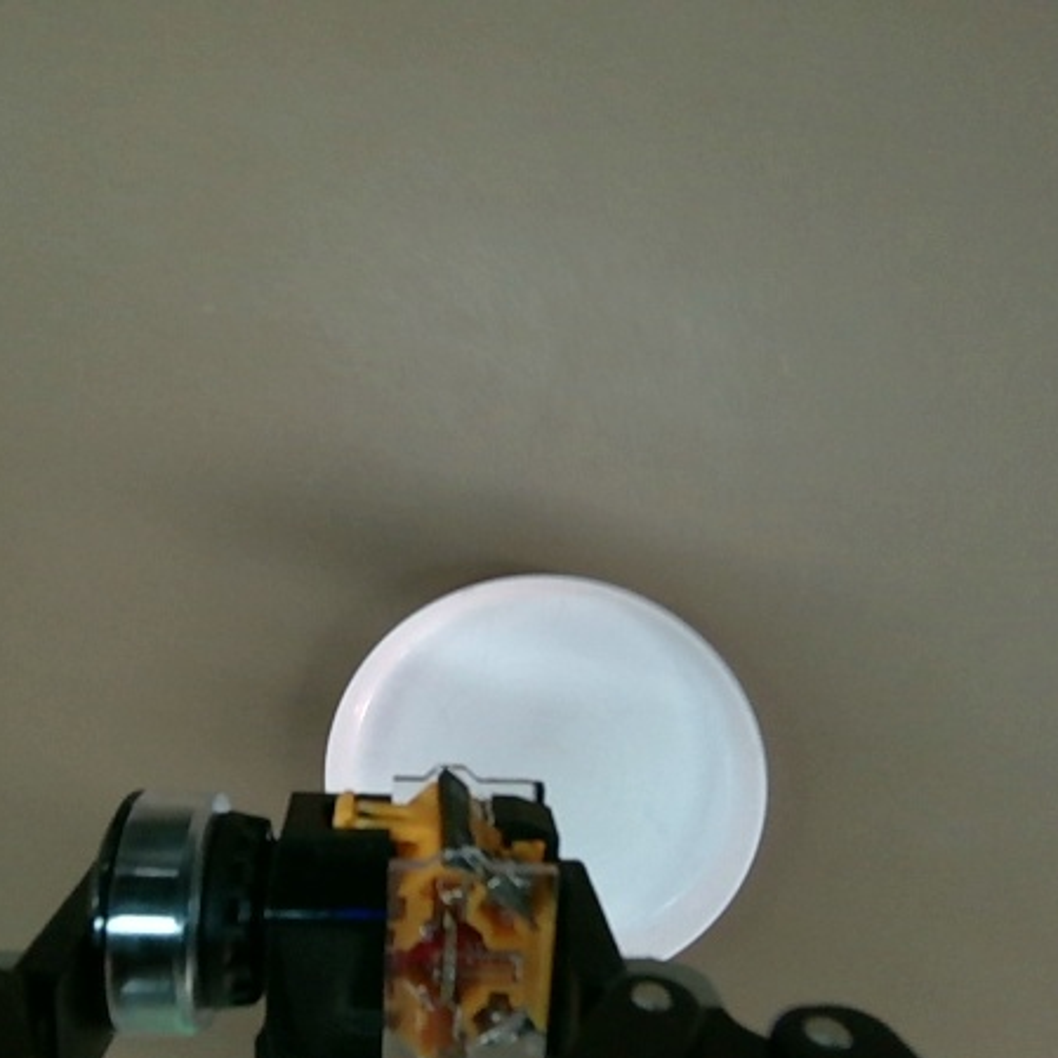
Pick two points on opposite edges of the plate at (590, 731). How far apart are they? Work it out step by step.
Actual span ≈ 17.7 cm
Opposite edges: (385, 637), (758, 844)
Span in the image = sqrt((758 - 385)^2 + (844 - 637)^2) = 427 px
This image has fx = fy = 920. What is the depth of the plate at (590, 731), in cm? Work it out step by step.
Distance = focal length * actual span / span in the image = 920 * 17.7 / 427 = 38.1 cm
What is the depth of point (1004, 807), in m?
0.376
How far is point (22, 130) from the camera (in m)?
0.388
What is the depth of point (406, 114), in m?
0.365
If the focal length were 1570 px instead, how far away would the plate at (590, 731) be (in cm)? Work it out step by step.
Distance = focal length * actual span / span in the image = 1570 * 17.7 / 427 = 65.1 cm
